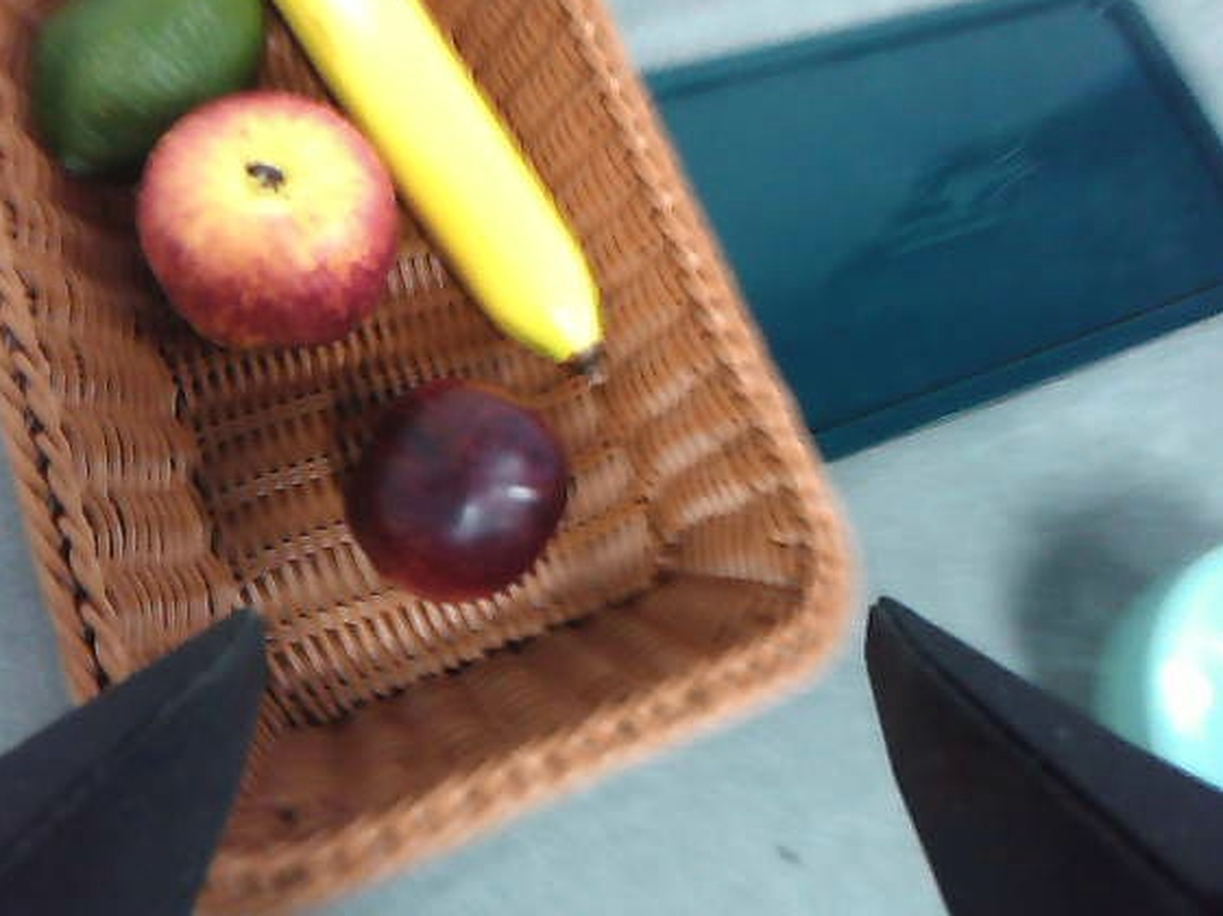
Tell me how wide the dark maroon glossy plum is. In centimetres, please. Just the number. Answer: 5.5
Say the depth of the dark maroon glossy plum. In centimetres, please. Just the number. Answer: 24.9
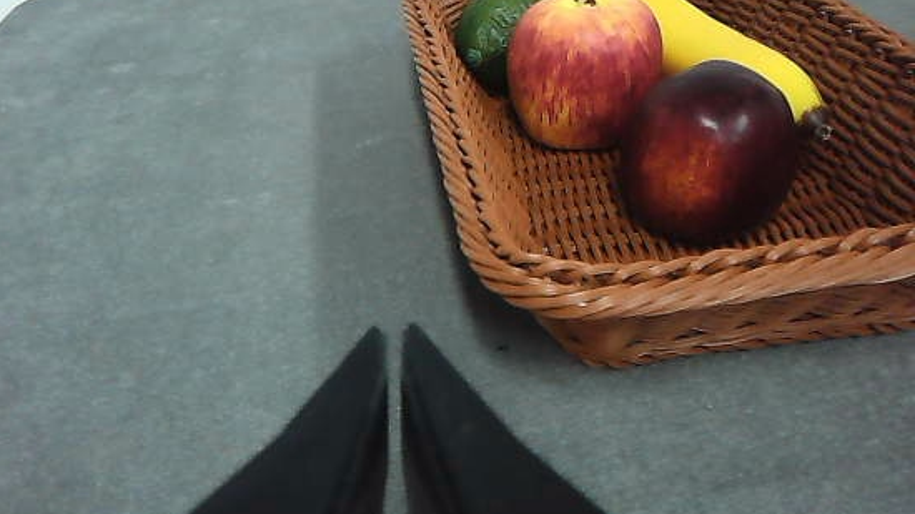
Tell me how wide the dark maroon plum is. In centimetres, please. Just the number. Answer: 5.9
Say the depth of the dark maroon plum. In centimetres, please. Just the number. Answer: 26.5
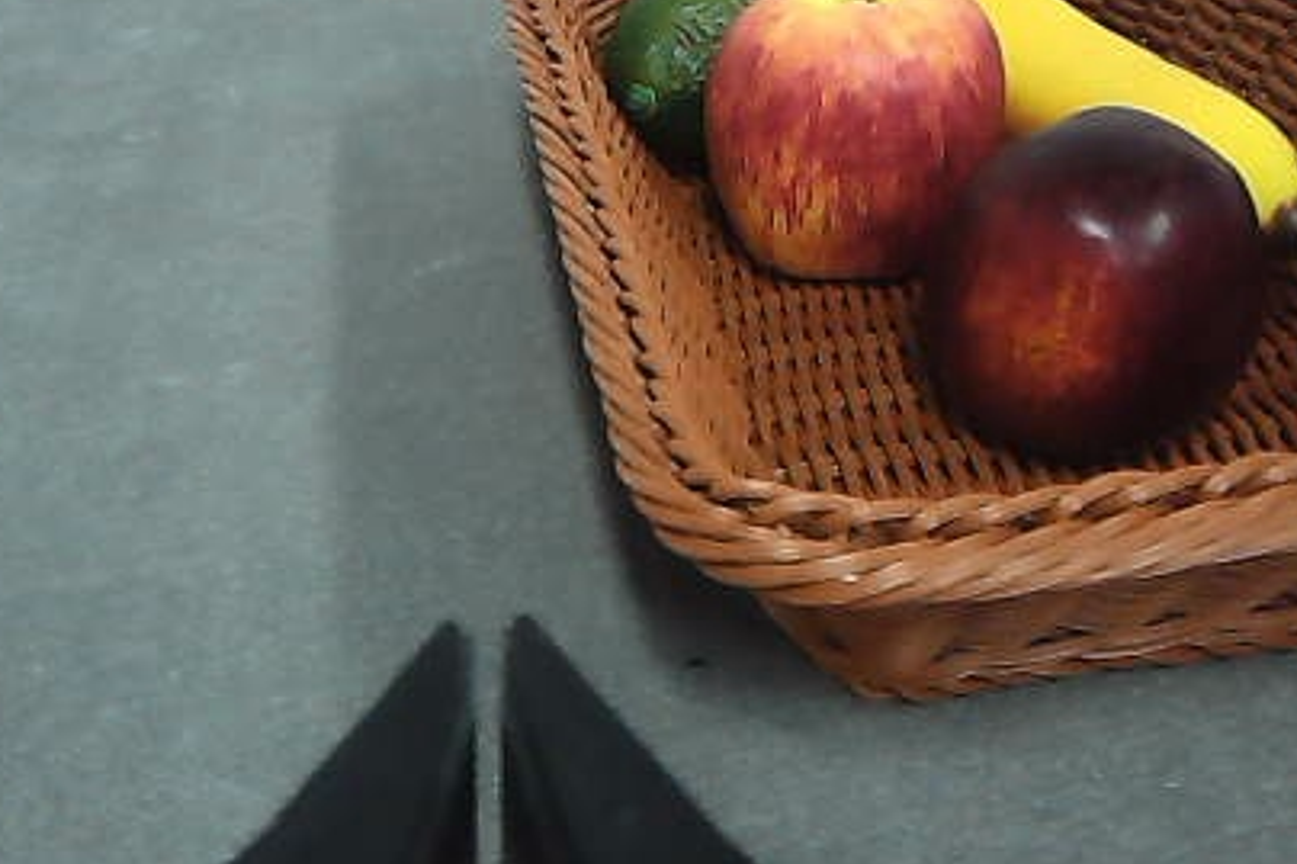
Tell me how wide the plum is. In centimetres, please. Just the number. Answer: 5.9
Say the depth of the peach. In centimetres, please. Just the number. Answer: 32.1
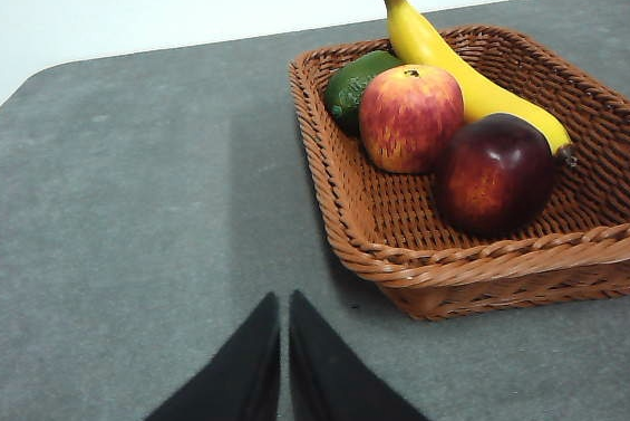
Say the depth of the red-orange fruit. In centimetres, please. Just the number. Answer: 32.0
